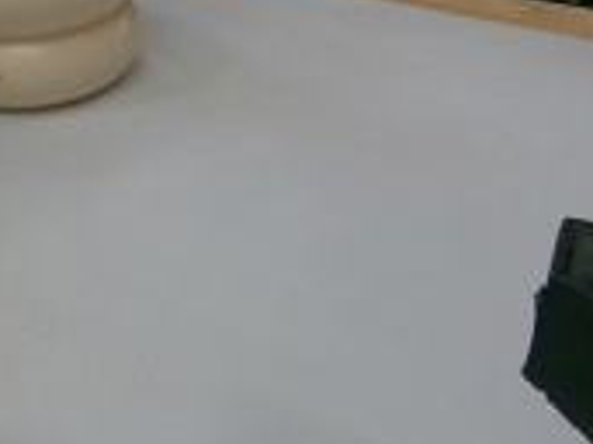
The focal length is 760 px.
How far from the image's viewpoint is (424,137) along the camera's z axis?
31.6cm

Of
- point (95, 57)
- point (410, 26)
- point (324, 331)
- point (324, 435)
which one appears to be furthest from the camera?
point (410, 26)

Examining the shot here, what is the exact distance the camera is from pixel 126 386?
0.648 ft

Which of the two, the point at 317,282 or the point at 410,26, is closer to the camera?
the point at 317,282

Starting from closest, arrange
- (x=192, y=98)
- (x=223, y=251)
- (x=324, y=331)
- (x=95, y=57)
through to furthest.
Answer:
1. (x=324, y=331)
2. (x=223, y=251)
3. (x=95, y=57)
4. (x=192, y=98)

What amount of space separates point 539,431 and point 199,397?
0.280 ft

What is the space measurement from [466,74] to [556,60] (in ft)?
0.158

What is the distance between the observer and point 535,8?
1.613 ft

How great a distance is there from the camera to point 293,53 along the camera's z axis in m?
0.369

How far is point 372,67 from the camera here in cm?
36.3

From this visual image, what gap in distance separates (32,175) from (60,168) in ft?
0.036

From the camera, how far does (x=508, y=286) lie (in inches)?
9.74

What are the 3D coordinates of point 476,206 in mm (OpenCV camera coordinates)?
(60, -6, 280)

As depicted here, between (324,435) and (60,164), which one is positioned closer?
(324,435)

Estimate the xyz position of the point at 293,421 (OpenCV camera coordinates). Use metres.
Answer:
(-0.002, 0.051, 0.196)

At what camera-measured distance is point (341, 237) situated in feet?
0.850

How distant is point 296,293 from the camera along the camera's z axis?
0.235 meters

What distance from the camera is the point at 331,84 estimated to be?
345 millimetres

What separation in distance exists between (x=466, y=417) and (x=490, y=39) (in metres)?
0.245

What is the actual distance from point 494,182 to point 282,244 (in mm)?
89

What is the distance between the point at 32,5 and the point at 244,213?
114 mm

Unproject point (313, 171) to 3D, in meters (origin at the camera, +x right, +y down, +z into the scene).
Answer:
(0.005, -0.019, 0.289)

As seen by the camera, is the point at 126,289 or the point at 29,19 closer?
the point at 126,289
